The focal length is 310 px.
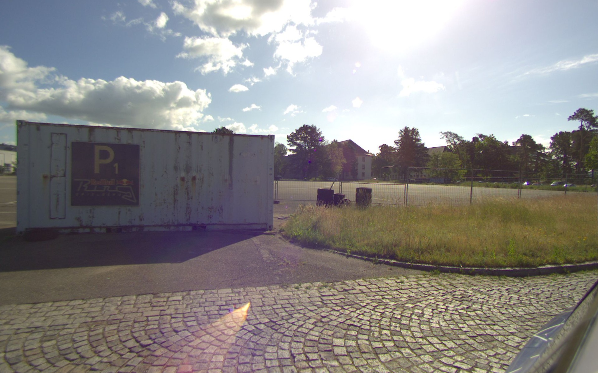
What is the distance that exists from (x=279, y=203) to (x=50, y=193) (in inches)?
388

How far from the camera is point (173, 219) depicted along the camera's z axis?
8.06 meters

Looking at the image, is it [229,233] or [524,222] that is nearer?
[229,233]

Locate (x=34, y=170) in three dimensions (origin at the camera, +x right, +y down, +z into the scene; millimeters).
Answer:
(-6116, -284, 7247)

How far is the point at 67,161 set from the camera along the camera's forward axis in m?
7.39

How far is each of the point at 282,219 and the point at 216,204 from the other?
2866mm

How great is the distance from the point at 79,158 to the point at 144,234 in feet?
7.73

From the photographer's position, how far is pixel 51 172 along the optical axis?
7.30 metres

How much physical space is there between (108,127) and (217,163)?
8.95 ft

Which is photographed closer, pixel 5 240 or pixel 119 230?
pixel 5 240

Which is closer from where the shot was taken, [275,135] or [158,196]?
[158,196]

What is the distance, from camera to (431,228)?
7.38 metres

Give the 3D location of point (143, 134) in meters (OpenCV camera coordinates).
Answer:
(-3.84, -1.19, 7.82)

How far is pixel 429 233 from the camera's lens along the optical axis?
6905mm

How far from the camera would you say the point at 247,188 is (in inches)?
337

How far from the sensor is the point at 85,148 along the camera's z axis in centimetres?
746

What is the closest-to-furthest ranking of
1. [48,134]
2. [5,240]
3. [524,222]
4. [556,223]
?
1. [5,240]
2. [48,134]
3. [556,223]
4. [524,222]

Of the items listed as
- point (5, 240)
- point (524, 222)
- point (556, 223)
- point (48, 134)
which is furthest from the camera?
point (524, 222)

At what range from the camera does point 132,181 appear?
7.78 metres

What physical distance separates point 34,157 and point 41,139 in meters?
0.43

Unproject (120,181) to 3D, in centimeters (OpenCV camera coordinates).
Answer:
(-435, -2, 770)

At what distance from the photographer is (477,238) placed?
6.71 metres

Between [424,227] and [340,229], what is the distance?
2.04 m
